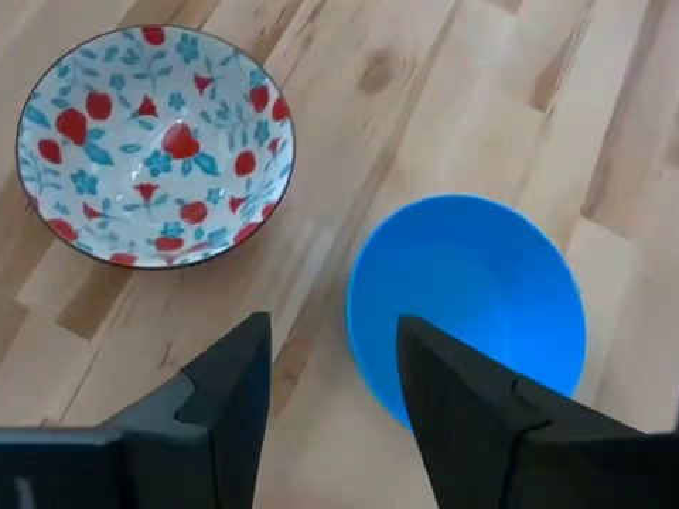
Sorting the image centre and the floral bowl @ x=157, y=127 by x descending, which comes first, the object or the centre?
the centre
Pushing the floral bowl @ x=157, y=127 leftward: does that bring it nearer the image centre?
no
